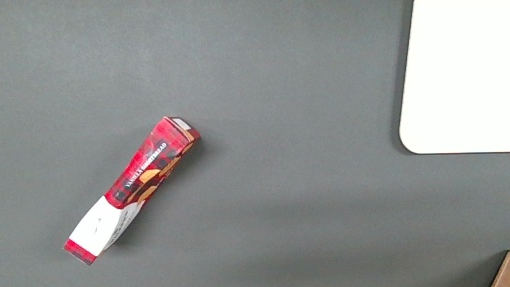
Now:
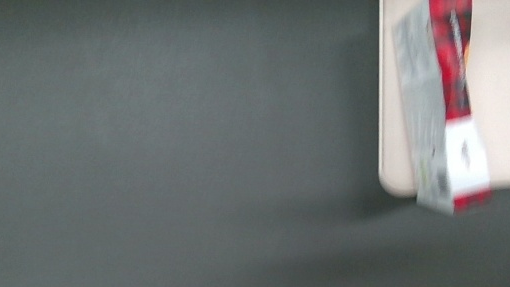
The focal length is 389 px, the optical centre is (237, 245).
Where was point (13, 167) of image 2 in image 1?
[54, 98]
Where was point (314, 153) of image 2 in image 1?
[343, 109]
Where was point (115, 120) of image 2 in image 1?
[159, 60]
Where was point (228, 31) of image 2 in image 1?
out of view
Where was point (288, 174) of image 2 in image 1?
[317, 127]
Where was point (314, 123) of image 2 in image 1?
[346, 80]
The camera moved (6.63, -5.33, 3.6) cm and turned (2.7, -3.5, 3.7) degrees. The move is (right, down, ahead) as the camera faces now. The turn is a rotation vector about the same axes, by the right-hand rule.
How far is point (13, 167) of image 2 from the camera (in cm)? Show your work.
In image 1: (54, 98)
Lens distortion: small
With the camera's turn undone = (54, 98) rotated by (-2.7, 3.5, -3.7) degrees = (77, 133)
Disparity in x = 77 - 13 = 64 px
Pixels from centre = 77 - 237 = -160 px
Depth = (focal length * move right - pixels from centre * move ahead) / disparity = (389 * 6.63 - (-160) * 3.6) / 64 = (2579.07 - (-576)) / 64 = 3155.07 / 64 = 49.3 cm
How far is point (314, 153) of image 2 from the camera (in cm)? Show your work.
In image 1: (343, 109)
Lens distortion: small
With the camera's turn undone = (343, 109) rotated by (-2.7, 3.5, -3.7) degrees = (359, 120)
Disparity in x = 359 - 314 = 45 px
Pixels from centre = 359 - 237 = 122 px
Depth = (focal length * move right - pixels from centre * move ahead) / disparity = (389 * 6.63 - 122 * 3.6) / 45 = (2579.07 - 439.2) / 45 = 2139.87 / 45 = 47.6 cm
